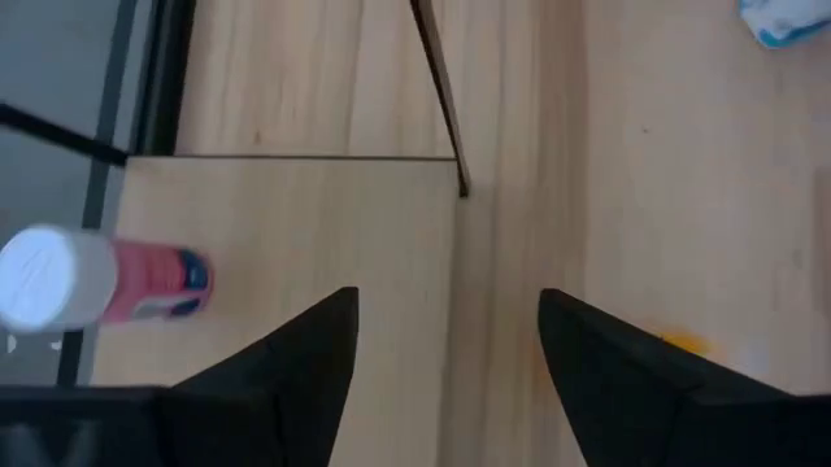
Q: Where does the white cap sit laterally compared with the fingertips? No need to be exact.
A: 14 centimetres left
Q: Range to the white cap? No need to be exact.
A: 15 centimetres
